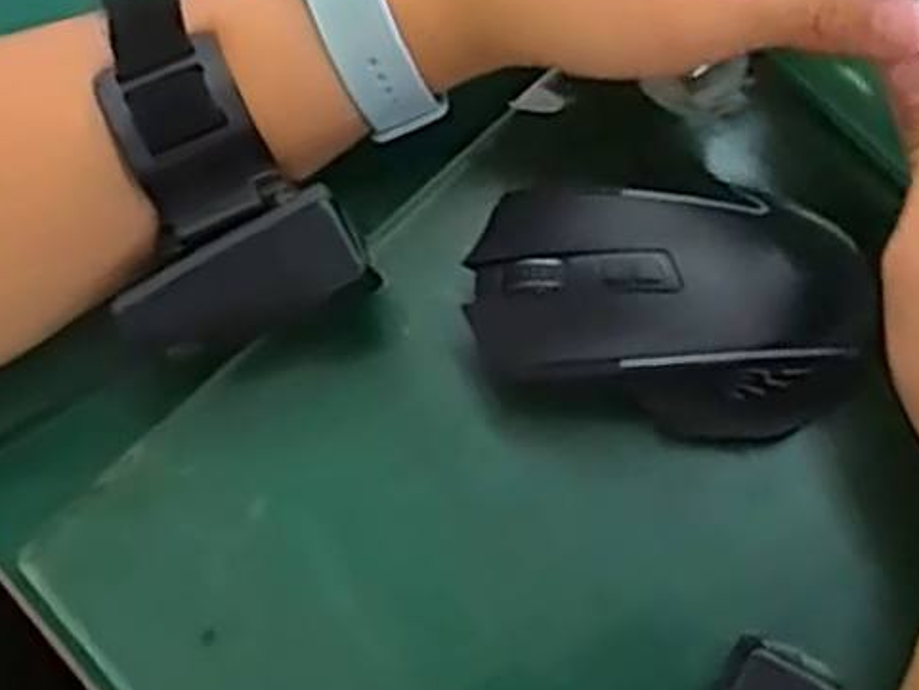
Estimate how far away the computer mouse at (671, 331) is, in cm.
36.5
